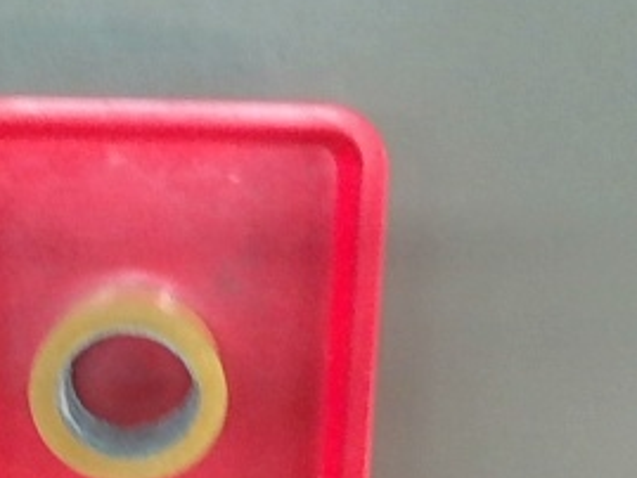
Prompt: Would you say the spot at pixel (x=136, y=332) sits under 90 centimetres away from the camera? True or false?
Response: True

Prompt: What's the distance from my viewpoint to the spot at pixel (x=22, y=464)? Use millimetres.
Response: I'd estimate 558 millimetres.

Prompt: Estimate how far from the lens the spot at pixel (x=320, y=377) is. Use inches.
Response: The spot at pixel (x=320, y=377) sits about 22.7 inches away.

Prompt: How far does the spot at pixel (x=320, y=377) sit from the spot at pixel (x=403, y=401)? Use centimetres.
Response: Roughly 5.6 centimetres in a straight line.

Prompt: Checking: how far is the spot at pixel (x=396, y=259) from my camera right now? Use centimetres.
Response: The camera is 57.4 centimetres from the spot at pixel (x=396, y=259).

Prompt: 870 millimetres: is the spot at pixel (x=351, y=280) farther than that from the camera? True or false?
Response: False

